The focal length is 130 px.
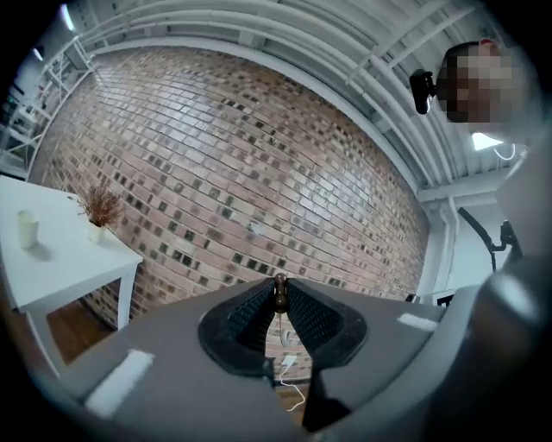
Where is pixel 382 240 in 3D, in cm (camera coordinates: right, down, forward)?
(90.7, 20.0, 94.4)

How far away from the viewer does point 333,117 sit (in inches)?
34.25

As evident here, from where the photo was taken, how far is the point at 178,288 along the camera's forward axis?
518mm

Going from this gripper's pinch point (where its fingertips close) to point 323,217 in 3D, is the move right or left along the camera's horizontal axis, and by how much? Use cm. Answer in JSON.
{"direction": "right", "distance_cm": 27.4}

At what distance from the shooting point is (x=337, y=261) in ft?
2.579

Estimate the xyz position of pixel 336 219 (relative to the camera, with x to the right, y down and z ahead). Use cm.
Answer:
(38.1, 1.5, 80.1)

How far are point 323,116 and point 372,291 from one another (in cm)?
149.5

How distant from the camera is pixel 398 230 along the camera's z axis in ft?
3.434

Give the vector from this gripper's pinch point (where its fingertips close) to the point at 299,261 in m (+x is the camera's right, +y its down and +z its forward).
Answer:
(0.115, 0.195, 0.600)

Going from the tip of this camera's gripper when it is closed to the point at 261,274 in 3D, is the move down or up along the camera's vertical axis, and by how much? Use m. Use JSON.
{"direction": "down", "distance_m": 0.244}

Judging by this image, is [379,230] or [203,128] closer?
[203,128]

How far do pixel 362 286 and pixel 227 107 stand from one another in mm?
1585

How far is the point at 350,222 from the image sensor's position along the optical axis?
32.91 inches

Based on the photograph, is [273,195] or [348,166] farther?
[348,166]

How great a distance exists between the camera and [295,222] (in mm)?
716

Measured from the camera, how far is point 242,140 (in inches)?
25.81

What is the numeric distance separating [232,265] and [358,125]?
150.8 cm

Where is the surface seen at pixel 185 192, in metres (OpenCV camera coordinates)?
(-0.456, -0.121, 0.562)

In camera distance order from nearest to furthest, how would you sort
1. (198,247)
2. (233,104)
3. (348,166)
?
1. (198,247)
2. (233,104)
3. (348,166)

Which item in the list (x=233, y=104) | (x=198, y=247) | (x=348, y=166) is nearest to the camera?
(x=198, y=247)

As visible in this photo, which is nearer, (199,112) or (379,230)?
(199,112)

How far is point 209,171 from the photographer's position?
599mm

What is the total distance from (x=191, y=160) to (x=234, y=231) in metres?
0.441

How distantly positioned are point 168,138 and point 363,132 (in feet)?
5.033

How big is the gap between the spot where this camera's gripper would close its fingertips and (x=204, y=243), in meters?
0.595

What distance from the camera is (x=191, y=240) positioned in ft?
1.837

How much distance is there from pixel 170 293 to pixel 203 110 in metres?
1.057
